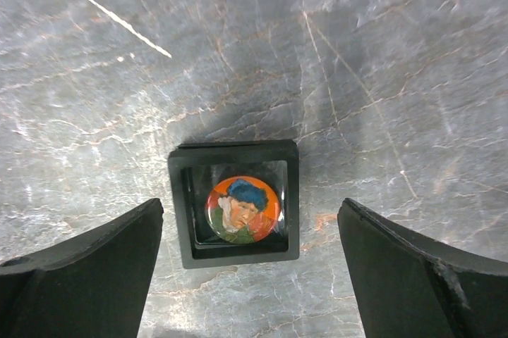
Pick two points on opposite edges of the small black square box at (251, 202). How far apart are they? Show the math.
True span ≈ 7.0 cm
Edge pixels: (174, 207), (299, 199)
Span in pixels = √((299 - 174)² + (207 - 199)²) = 125 px
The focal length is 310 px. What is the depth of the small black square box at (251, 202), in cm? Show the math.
Depth = focal length × true span / span in pixels = 310 × 7.0 / 125 = 17.4 cm
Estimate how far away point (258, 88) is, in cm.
16.9
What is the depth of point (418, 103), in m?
0.170
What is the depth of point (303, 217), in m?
0.194
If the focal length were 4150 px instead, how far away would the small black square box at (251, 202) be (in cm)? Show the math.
Depth = focal length × true span / span in pixels = 4150 × 7.0 / 125 = 232.4 cm
